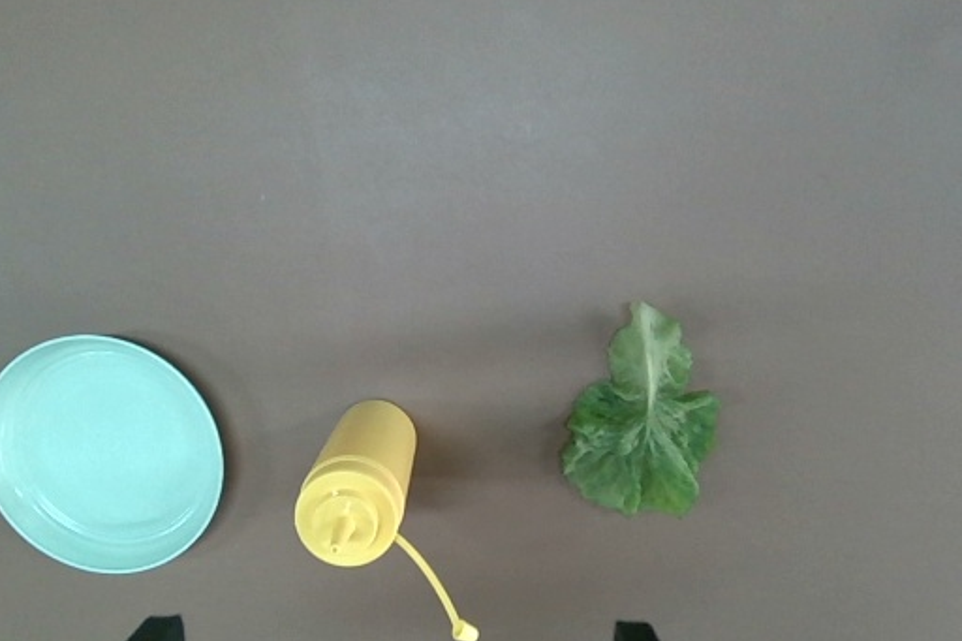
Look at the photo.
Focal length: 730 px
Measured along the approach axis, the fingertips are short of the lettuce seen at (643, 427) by 39.4 cm.
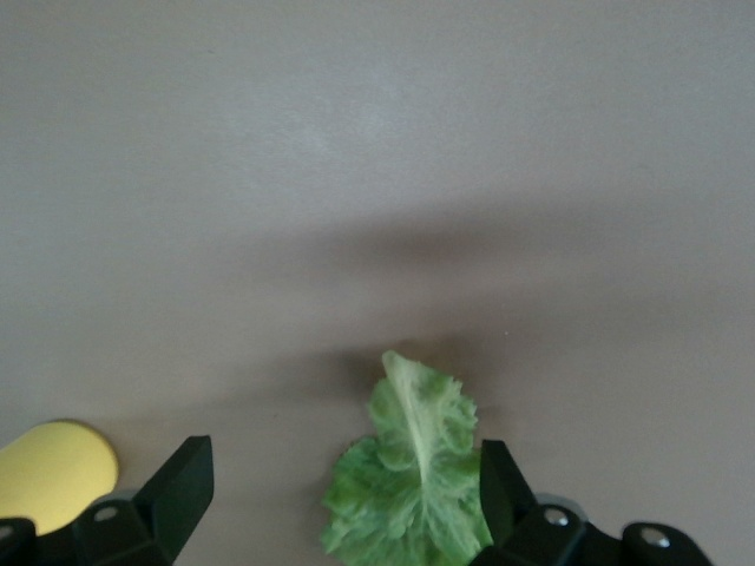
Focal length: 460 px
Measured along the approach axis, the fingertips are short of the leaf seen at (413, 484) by 9.9 cm.
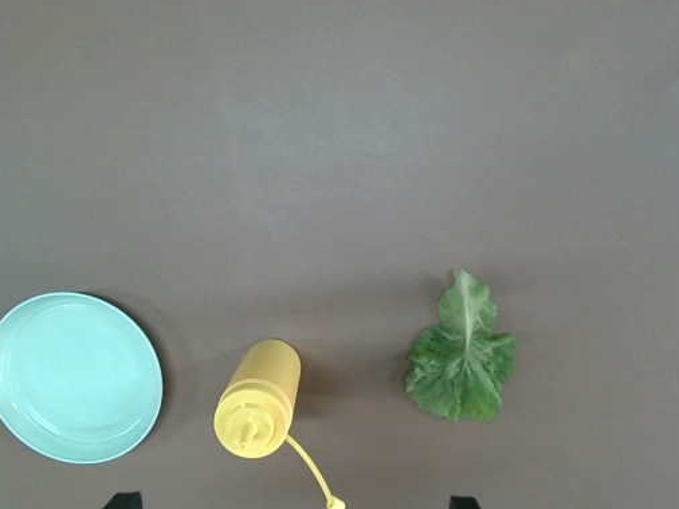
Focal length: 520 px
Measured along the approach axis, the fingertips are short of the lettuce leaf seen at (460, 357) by 39.6 cm.
